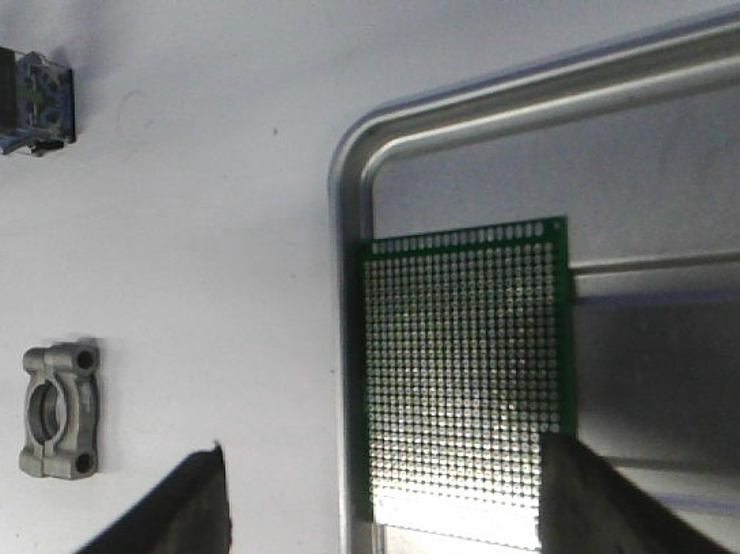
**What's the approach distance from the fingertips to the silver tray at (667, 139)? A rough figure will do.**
That'd be 5 cm.

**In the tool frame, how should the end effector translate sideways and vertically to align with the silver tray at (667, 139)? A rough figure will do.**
It's 6 cm right and 5 cm up in the gripper's frame.

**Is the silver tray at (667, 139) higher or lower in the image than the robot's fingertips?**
In the image, the silver tray at (667, 139) appears higher than the robot's fingertips.

